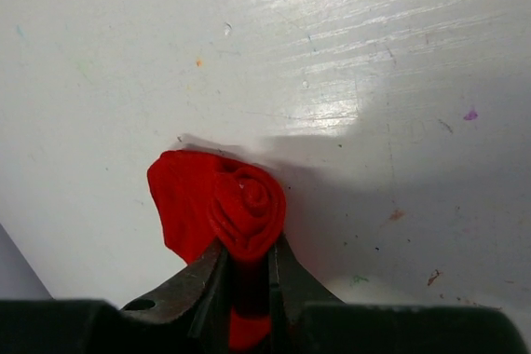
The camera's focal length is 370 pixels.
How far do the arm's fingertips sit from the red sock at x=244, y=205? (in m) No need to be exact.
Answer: around 0.02 m
